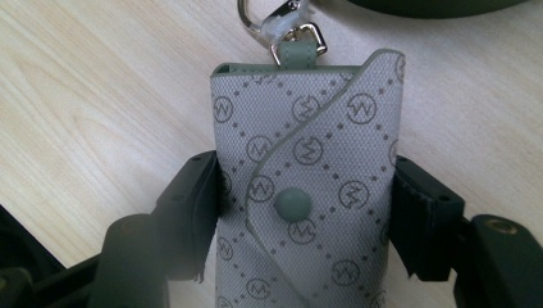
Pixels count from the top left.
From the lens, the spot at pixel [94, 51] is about 12.7cm away.
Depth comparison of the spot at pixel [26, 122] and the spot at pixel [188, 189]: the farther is the spot at pixel [26, 122].
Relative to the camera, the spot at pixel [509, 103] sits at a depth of 9.8cm.
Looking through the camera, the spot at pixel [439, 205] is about 6.3cm away.
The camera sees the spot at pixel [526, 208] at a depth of 10.2cm.
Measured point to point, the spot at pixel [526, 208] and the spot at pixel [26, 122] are 22.5cm apart.
